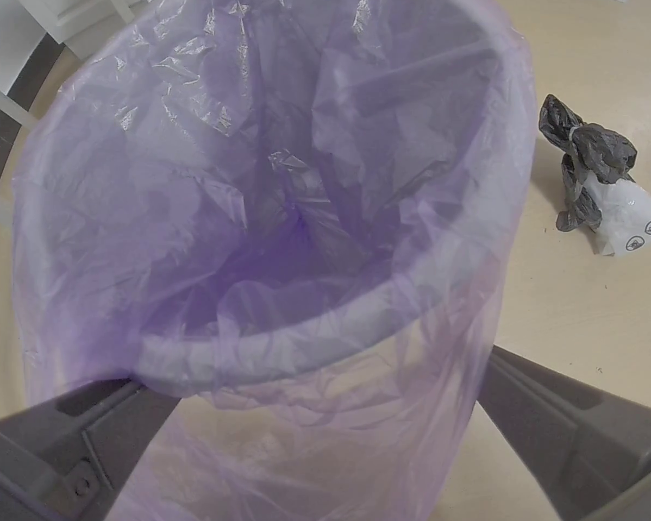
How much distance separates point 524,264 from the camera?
0.933ft

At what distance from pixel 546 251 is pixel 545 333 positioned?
0.094 meters

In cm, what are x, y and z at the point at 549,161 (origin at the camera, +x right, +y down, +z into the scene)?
(30.1, -11.8, 29.7)

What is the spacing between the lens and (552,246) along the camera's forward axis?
281mm

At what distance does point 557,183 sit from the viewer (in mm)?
291

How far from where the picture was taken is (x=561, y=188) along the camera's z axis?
11.39 inches

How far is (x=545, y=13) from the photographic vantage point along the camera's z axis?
339 mm

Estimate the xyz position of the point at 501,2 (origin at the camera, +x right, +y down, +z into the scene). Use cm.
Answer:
(37.1, -50.2, 35.7)

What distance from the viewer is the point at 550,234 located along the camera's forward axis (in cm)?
28.4

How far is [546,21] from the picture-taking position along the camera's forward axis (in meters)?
0.335

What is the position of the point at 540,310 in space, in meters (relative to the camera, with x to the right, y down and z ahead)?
(0.240, 0.065, 0.272)

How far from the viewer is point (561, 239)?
0.920 feet

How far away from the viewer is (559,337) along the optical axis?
10.37 inches
